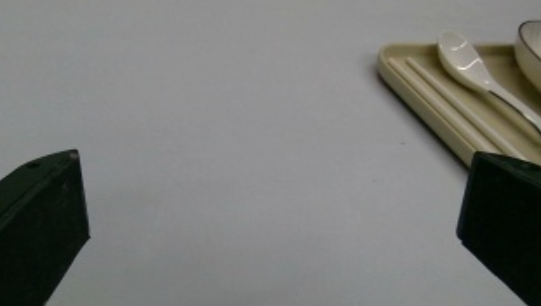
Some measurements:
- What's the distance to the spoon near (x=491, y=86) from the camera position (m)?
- 0.302 metres.
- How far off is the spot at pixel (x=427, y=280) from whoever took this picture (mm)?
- 173 millimetres.
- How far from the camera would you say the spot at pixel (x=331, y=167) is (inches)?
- 8.1 inches.
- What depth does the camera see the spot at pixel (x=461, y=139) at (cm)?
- 23.7 centimetres.
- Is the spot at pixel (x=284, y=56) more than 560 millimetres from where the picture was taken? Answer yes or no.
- No.
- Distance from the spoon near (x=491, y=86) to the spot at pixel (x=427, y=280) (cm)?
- 19.4 centimetres.
